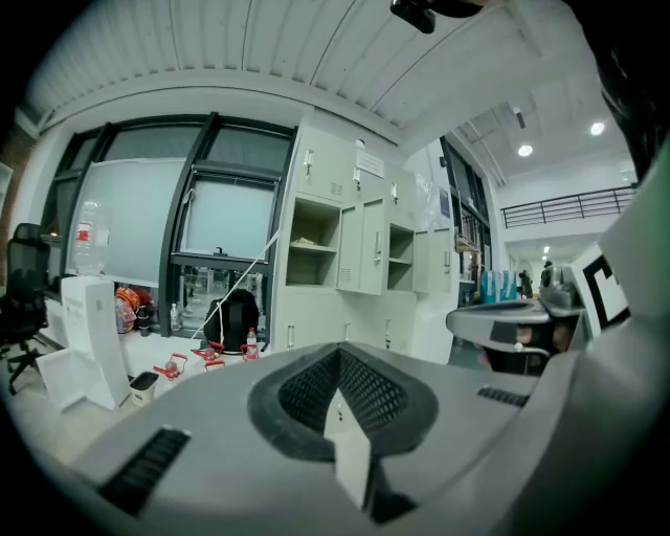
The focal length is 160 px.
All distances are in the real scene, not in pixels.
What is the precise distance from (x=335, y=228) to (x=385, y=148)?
1.502 metres

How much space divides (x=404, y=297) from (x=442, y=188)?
7.108 feet

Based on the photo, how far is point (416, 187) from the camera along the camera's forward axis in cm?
107.6

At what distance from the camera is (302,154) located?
28.13 inches

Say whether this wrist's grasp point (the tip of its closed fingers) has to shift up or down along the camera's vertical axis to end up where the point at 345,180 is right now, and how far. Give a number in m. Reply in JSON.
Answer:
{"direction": "up", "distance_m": 0.533}

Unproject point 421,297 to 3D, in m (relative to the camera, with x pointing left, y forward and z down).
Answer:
(-0.596, 1.015, 0.221)

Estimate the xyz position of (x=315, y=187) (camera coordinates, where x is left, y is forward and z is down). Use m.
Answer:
(0.103, 0.743, -0.396)

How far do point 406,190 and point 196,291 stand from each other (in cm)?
193.6

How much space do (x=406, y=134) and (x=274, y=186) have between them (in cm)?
169.5

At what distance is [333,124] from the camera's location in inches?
51.14

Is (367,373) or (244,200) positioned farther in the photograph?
(244,200)

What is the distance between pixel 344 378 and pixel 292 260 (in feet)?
3.471

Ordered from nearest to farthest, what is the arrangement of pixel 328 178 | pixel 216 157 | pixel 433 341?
1. pixel 328 178
2. pixel 433 341
3. pixel 216 157

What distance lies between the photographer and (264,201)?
1.342m

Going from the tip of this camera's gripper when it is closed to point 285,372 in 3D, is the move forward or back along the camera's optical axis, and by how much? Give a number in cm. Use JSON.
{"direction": "back", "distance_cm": 4.2}

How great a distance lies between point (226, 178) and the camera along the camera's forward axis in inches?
46.53

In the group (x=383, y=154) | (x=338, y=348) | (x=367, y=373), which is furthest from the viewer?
(x=383, y=154)

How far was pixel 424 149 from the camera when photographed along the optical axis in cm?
194.7

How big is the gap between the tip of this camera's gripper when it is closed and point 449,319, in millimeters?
117

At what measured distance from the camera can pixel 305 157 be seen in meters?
0.722

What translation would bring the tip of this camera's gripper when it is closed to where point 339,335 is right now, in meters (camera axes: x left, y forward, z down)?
(-0.011, 0.661, 0.303)

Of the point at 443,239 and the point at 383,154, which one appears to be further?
the point at 383,154

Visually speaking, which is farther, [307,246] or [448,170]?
[448,170]

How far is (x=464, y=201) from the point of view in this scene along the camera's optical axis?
2913mm

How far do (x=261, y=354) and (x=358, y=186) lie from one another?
1.305m

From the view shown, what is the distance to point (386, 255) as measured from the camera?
639mm

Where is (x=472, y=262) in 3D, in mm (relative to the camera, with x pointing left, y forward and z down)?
(-3183, 3007, -96)
